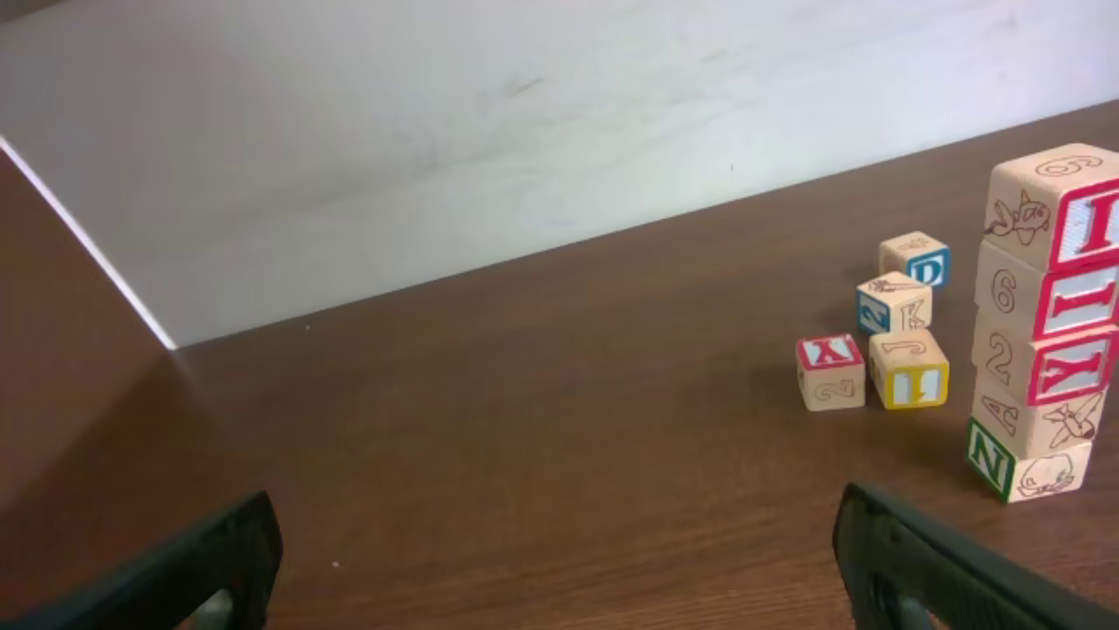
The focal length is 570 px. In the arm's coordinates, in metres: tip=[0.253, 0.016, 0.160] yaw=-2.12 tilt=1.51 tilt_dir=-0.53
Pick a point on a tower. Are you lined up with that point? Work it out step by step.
Tower: at (1046, 333)
Where the gripper would land if lowered vertically: below the picture
Offset right in the picture ≈ 0.160 m
Offset up in the picture ≈ 0.106 m
Picture right, in the arm's axes = (cos(yaw), sin(yaw)) = (cos(-2.12), sin(-2.12)) = (-0.522, -0.853)
Picture up, in the arm's axes = (-sin(yaw), cos(yaw)) = (0.853, -0.522)
Move = offset right × picture right + offset up × picture up = 0.160 × (-0.522, -0.853) + 0.106 × (0.853, -0.522) = (0.007, -0.192) m
New position = tip + move = (0.253, 0.016) + (0.007, -0.192) = (0.260, -0.176) m
Length of the move = √(0.007² + (-0.192)²) = 0.192 m
Lined up (within 0.02 m)? 0.192 ≥ 0.02, so no
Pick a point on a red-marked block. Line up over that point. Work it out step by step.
Red-marked block: at (831, 371)
Where the gripper would land if lowered vertically: below the picture
Offset right in the picture ≈ 0.115 m
Offset up in the picture ≈ 0.190 m
Picture right, in the arm's axes = (cos(yaw), sin(yaw)) = (cos(-2.12), sin(-2.12)) = (-0.522, -0.853)
Picture up, in the arm's axes = (-sin(yaw), cos(yaw)) = (0.853, -0.522)
Move = offset right × picture right + offset up × picture up = 0.115 × (-0.522, -0.853) + 0.190 × (0.853, -0.522) = (0.102, -0.197) m
New position = tip + move = (0.253, 0.016) + (0.102, -0.197) = (0.355, -0.181) m
Length of the move = √(0.102² + (-0.197)²) = 0.222 m
Lined up already (within 0.02 m)? 0.222 ≥ 0.02, so no
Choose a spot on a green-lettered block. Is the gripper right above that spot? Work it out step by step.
Green-lettered block: at (1025, 468)
Where the gripper would land if lowered vertically: below the picture
Offset right in the picture ≈ 0.162 m
Offset up in the picture ≈ 0.107 m
Picture right, in the arm's axes = (cos(yaw), sin(yaw)) = (cos(-2.12), sin(-2.12)) = (-0.522, -0.853)
Picture up, in the arm's axes = (-sin(yaw), cos(yaw)) = (0.853, -0.522)
Move = offset right × picture right + offset up × picture up = 0.162 × (-0.522, -0.853) + 0.107 × (0.853, -0.522) = (0.007, -0.194) m
New position = tip + move = (0.253, 0.016) + (0.007, -0.194) = (0.260, -0.178) m
Length of the move = √(0.007² + (-0.194)²) = 0.194 m
Lined up (within 0.02 m)? 0.194 ≥ 0.02, so no
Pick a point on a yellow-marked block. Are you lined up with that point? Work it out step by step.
Yellow-marked block: at (910, 370)
Where the gripper would land if lowered vertically: below the picture
Offset right in the picture ≈ 0.151 m
Offset up in the picture ≈ 0.178 m
Picture right, in the arm's axes = (cos(yaw), sin(yaw)) = (cos(-2.12), sin(-2.12)) = (-0.522, -0.853)
Picture up, in the arm's axes = (-sin(yaw), cos(yaw)) = (0.853, -0.522)
Move = offset right × picture right + offset up × picture up = 0.151 × (-0.522, -0.853) + 0.178 × (0.853, -0.522) = (0.073, -0.222) m
New position = tip + move = (0.253, 0.016) + (0.073, -0.222) = (0.326, -0.206) m
Length of the move = √(0.073² + (-0.222)²) = 0.234 m
Lined up (within 0.02 m)? 0.234 ≥ 0.02, so no
